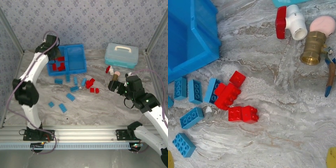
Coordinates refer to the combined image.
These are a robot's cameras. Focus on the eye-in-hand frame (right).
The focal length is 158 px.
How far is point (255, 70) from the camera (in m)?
0.382
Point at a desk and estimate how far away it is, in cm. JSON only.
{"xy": [279, 140], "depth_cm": 30.9}
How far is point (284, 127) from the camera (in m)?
0.312
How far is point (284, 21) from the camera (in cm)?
33.4
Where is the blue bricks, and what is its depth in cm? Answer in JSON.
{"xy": [192, 117], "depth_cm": 40.6}
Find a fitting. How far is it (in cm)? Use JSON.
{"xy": [313, 47], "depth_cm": 29.6}
